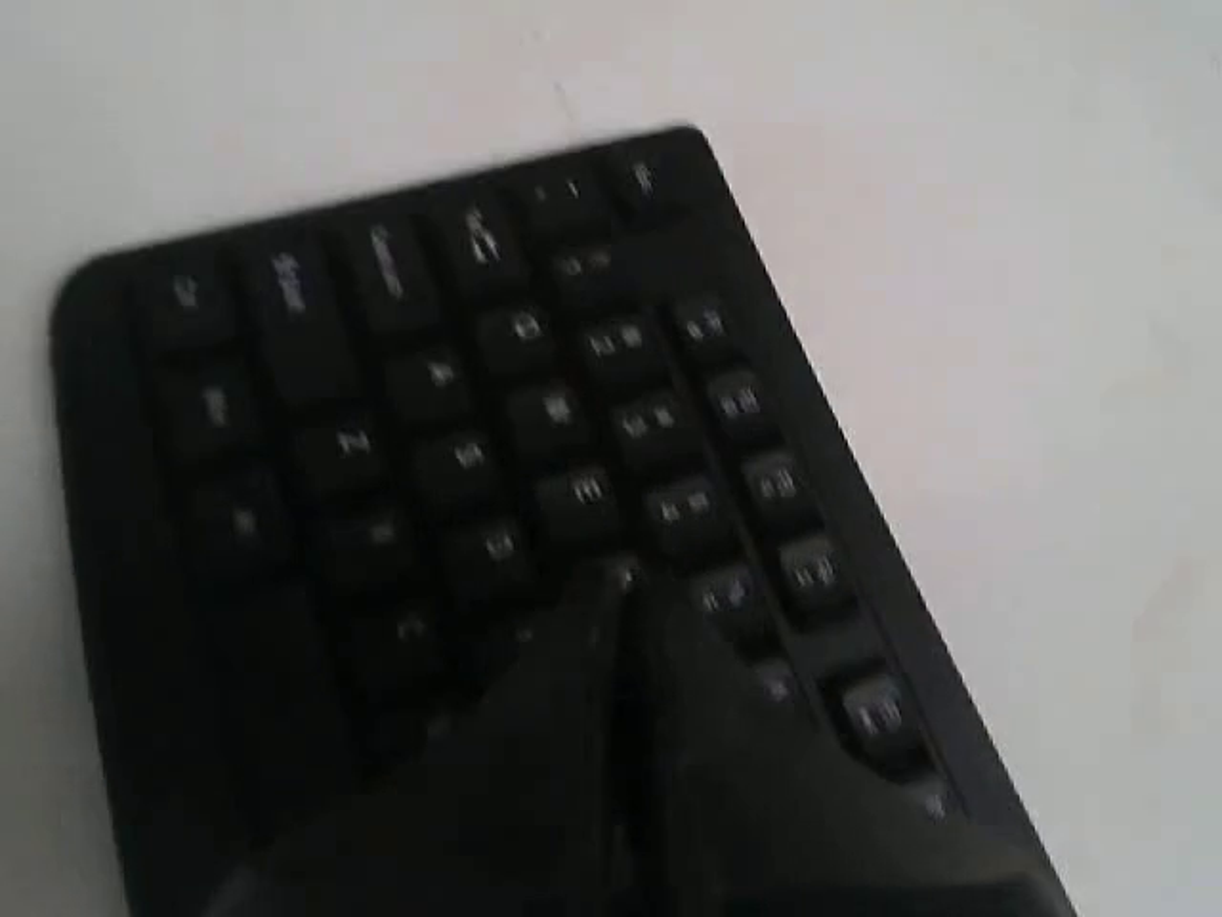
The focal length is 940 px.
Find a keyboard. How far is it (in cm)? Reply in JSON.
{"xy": [358, 425], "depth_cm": 17.7}
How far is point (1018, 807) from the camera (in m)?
0.169
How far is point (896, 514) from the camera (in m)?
0.211
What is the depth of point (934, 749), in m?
0.170
